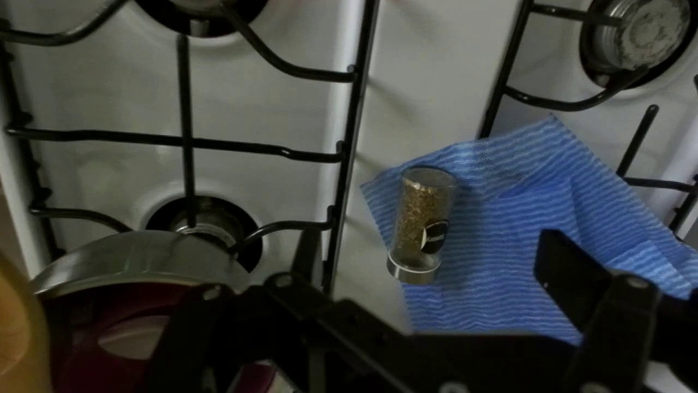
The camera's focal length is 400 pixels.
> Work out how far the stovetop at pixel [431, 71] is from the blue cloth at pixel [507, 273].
19 centimeters
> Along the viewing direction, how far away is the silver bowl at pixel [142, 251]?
22 centimeters
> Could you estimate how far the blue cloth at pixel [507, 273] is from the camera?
35 centimeters
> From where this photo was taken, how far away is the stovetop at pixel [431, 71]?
29 centimeters
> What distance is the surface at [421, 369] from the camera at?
7 centimeters
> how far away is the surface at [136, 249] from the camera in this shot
22 centimeters
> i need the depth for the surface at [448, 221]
31 centimeters
